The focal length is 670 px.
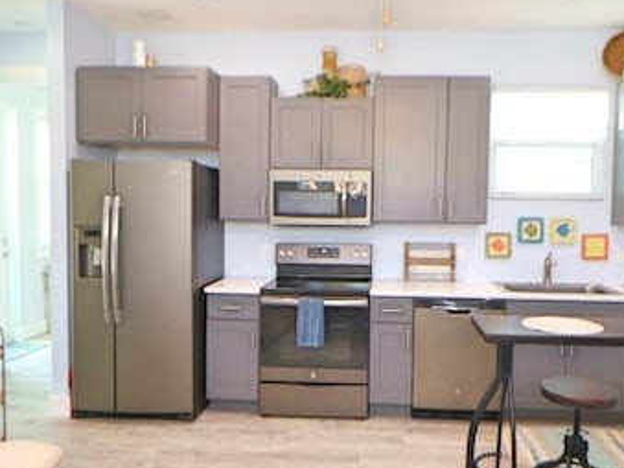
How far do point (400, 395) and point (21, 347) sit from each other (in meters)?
4.08

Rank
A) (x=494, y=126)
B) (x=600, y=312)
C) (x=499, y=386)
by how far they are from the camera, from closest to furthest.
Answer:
(x=499, y=386) < (x=600, y=312) < (x=494, y=126)

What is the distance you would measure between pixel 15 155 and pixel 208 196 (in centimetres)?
298

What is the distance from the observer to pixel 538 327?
3008mm

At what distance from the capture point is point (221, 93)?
477 centimetres

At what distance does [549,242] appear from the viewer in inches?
192

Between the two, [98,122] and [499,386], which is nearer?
[499,386]

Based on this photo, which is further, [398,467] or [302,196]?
[302,196]

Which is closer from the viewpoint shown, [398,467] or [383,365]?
[398,467]

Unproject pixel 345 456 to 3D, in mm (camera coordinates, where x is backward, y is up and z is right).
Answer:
(-3757, -1278, 193)

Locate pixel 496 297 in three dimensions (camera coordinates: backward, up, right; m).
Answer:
(-4.29, -0.42, 1.20)

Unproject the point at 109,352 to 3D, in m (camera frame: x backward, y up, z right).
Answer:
(-4.38, -0.78, -1.32)

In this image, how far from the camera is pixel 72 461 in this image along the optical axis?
12.2 feet

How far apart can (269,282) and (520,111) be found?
2.22 meters

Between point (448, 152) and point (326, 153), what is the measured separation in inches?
33.1

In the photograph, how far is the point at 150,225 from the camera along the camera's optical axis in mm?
4328

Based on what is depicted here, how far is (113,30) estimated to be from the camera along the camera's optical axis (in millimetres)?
5113

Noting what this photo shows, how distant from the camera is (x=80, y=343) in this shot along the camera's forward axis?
4.40 metres

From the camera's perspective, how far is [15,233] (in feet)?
22.0

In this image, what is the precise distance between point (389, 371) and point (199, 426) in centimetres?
129

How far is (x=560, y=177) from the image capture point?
489 cm

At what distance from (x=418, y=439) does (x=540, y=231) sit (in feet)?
6.06

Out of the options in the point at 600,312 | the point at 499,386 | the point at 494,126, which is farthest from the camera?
the point at 494,126
